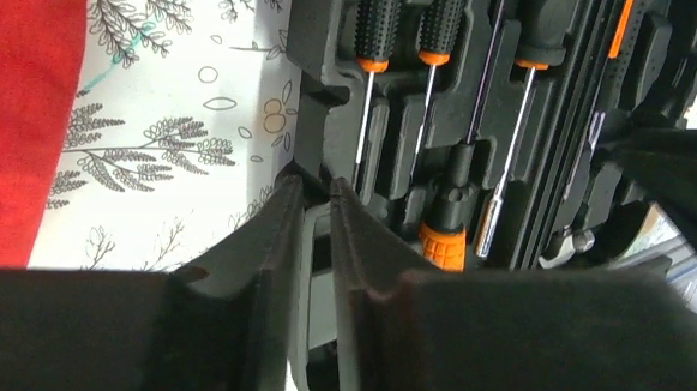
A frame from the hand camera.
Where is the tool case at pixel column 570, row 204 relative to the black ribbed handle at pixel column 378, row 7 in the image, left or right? right
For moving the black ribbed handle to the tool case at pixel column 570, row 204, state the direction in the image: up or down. down
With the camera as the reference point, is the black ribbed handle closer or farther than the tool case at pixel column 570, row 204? closer
